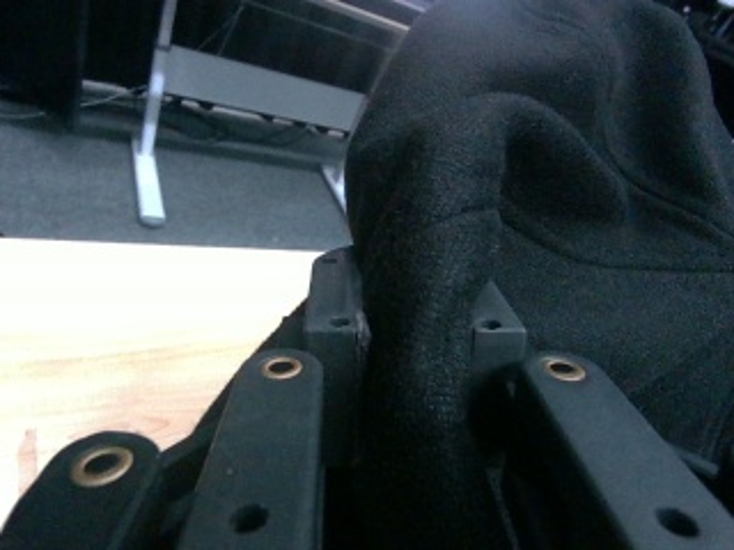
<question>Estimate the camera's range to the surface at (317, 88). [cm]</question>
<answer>The camera is 168 centimeters from the surface at (317, 88).</answer>
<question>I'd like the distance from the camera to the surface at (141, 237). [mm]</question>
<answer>It's about 1320 millimeters away.</answer>
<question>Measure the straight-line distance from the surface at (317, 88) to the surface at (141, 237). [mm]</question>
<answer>Roughly 781 millimeters in a straight line.</answer>
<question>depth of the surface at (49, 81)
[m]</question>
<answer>It's about 1.30 meters away.</answer>
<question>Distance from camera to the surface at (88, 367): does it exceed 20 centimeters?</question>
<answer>yes</answer>
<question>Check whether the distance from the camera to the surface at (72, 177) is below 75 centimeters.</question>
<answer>no</answer>
